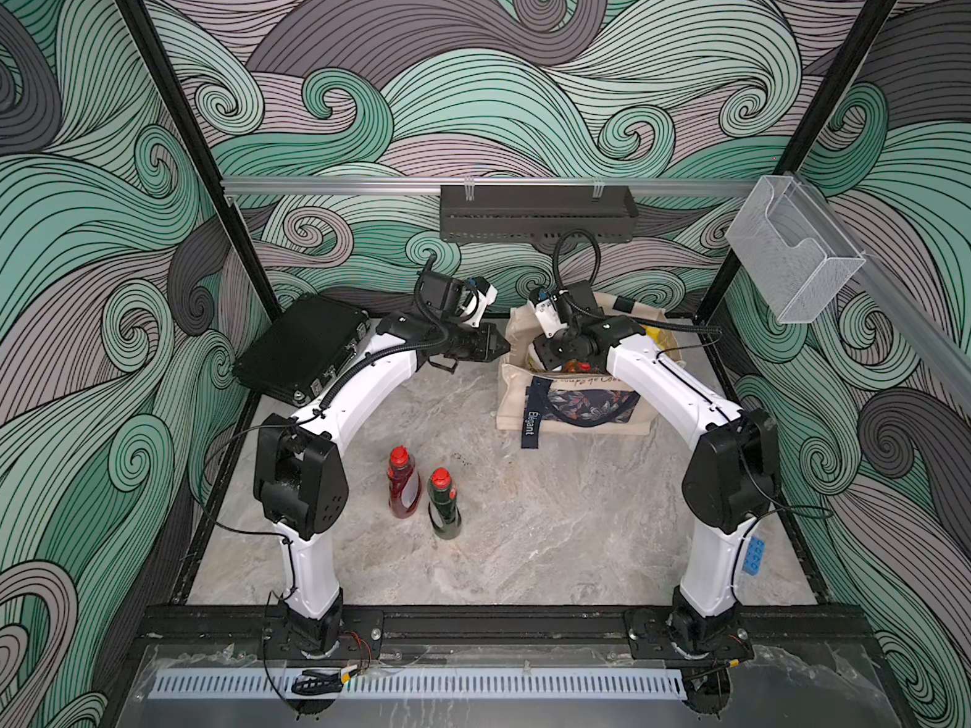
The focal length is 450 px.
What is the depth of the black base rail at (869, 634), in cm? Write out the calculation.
Edge pixels: (868, 604), (870, 663)
Physical span ≈ 9.7 cm
Span in the image = √((870 - 868)² + (663 - 604)²) = 59 px
Distance = focal length × physical span / span in the image = 450 × 9.7 / 59 = 74.0 cm
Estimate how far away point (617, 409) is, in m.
0.885
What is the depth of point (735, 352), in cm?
113.7
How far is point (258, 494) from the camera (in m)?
0.518
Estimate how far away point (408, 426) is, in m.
1.017
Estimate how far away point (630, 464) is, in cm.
95.8
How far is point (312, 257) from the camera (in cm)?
113.8
